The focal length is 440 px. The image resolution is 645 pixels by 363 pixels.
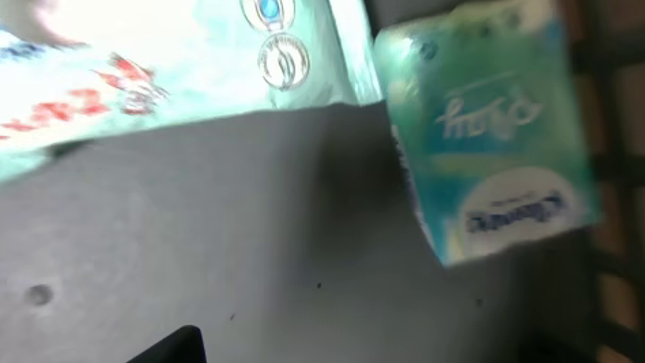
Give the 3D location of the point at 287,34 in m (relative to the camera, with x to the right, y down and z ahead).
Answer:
(-0.009, -0.040, 0.122)

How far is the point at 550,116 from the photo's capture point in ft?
0.410

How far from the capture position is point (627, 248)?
13.4cm

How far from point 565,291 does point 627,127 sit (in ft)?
0.230

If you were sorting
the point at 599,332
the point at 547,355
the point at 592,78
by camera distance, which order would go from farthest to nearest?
the point at 599,332, the point at 592,78, the point at 547,355

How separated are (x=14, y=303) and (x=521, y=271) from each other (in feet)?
0.564

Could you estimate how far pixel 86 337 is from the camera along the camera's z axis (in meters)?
0.146

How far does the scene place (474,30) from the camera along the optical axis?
12.3cm

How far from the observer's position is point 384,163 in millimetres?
150

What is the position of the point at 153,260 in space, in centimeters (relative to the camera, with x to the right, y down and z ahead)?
(-5.4, 2.5, 14.5)

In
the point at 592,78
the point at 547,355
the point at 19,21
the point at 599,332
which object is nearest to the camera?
the point at 547,355

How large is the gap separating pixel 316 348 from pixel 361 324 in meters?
0.018

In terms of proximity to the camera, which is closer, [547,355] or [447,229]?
[547,355]

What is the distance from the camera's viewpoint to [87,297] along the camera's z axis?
0.145 m

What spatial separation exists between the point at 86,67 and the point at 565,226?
0.139 m

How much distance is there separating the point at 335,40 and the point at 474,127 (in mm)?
48

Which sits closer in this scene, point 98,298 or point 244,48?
point 244,48

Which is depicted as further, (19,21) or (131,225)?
(131,225)

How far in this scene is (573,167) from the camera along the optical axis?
0.127 meters

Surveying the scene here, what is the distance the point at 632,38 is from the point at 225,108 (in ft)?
0.365

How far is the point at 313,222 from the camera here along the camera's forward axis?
150 millimetres

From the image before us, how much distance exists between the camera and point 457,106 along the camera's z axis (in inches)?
4.95

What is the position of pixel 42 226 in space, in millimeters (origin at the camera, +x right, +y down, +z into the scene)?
(-85, 14, 141)
